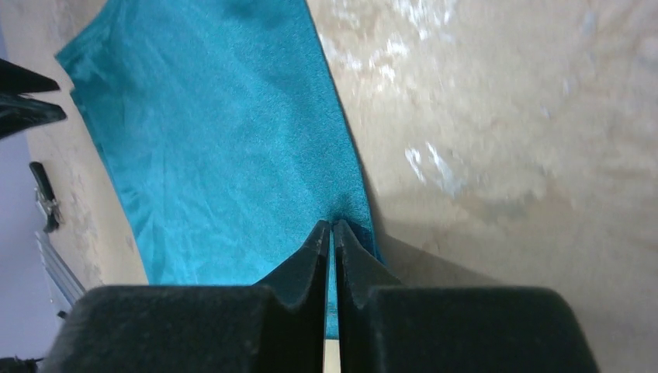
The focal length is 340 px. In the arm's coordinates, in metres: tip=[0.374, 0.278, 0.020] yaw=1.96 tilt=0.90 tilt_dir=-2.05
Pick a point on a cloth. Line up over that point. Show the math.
Cloth: pixel (204, 93)
Going straight down, the gripper lands at: (341, 222)
Offset right in the image ~ -0.095 m
Offset up in the image ~ 0.060 m
Image right, in the arm's axes = (cos(yaw), sin(yaw)) = (cos(1.96), sin(1.96)) = (-0.379, 0.925)
Image up, in the arm's axes = (-sin(yaw), cos(yaw)) = (-0.925, -0.379)
Move = offset right * image right + offset up * image up = -0.095 * (-0.379, 0.925) + 0.060 * (-0.925, -0.379) = (-0.019, -0.111) m
New position = tip + move = (0.374, 0.278) + (-0.019, -0.111) = (0.355, 0.167) m
Distance to move = sqrt((-0.019)**2 + (-0.111)**2) = 0.113 m
Lined up already (within 0.02 m)? 0.113 >= 0.02, so no
